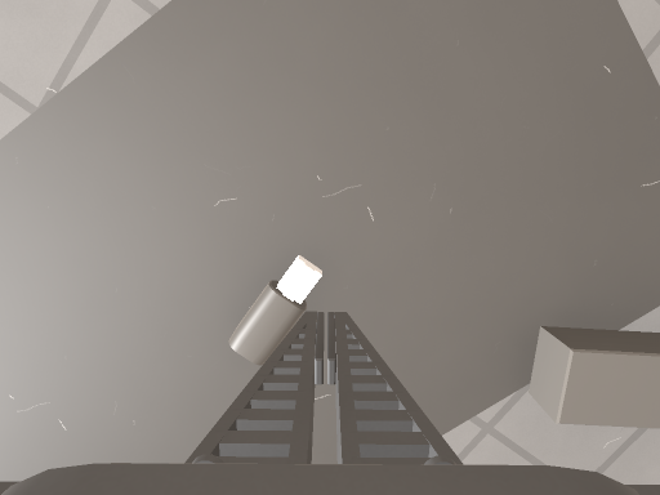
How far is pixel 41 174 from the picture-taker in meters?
0.157

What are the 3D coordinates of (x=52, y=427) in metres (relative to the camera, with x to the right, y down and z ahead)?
(-0.127, 0.082, 0.180)

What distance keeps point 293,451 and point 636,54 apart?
0.182 metres

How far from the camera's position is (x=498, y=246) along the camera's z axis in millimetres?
164

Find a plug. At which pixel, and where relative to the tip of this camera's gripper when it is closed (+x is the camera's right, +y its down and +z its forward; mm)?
(275,312), offset (-20, 0, 18)

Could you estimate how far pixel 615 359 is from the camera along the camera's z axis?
0.149 m

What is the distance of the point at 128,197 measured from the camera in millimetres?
159

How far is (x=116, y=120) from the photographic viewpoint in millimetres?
153

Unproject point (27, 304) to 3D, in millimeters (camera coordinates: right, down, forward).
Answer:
(-129, 24, 168)

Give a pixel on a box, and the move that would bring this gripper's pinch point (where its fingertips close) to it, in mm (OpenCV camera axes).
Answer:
(598, 377), offset (104, 23, 14)

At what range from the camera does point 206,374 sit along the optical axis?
6.90 inches

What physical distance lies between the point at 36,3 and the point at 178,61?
0.179 feet

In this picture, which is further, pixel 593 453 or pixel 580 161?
pixel 593 453

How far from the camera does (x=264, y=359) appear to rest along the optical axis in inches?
6.33

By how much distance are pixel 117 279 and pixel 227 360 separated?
0.058 m

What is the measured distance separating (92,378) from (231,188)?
106 millimetres

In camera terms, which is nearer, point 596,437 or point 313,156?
point 313,156

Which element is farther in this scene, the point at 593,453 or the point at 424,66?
the point at 593,453

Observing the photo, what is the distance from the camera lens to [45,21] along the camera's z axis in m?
0.147
